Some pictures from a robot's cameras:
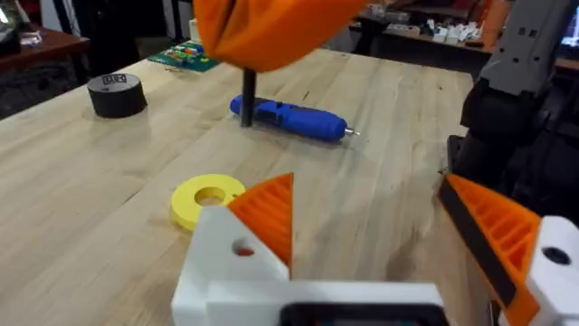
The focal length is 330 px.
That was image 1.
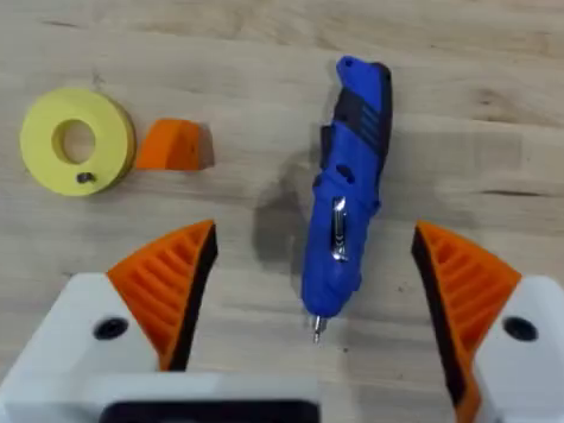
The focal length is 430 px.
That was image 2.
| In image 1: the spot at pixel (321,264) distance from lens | 344 mm |
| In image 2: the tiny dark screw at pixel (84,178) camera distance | 361 mm |
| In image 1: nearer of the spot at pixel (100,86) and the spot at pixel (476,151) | The spot at pixel (476,151) |
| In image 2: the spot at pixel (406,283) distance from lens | 371 mm |
